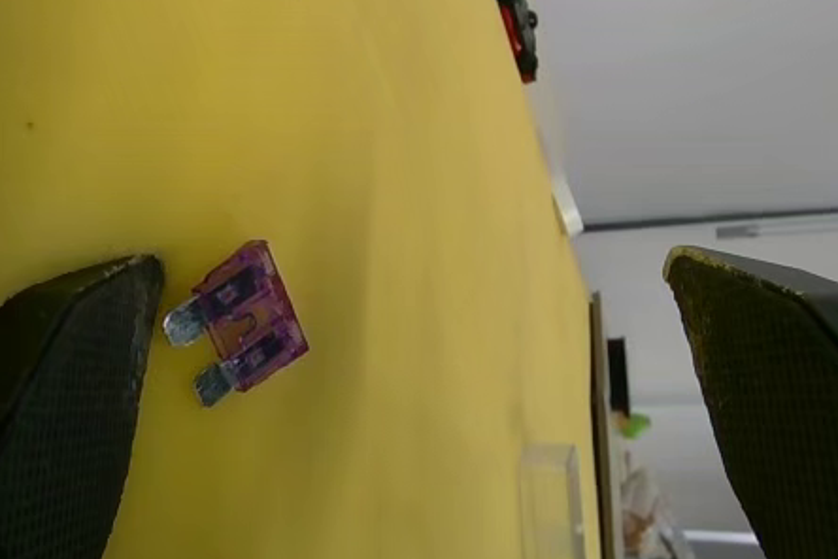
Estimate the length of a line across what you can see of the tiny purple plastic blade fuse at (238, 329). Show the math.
True size ≈ 1.7 cm
Opposite edges: (208, 274), (265, 378)
Size in pixels = sqrt((265 - 208)^2 + (378 - 274)^2) = 119 px
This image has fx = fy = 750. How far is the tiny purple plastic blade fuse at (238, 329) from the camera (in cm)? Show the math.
Depth = focal length * true size / size in pixels = 750 * 1.7 / 119 = 10.7 cm
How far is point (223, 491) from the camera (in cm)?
11.0
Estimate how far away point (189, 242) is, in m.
0.11
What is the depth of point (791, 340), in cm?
7.3
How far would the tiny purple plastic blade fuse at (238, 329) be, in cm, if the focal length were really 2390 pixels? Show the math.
Depth = focal length * true size / size in pixels = 2390 * 1.7 / 119 = 34.1 cm
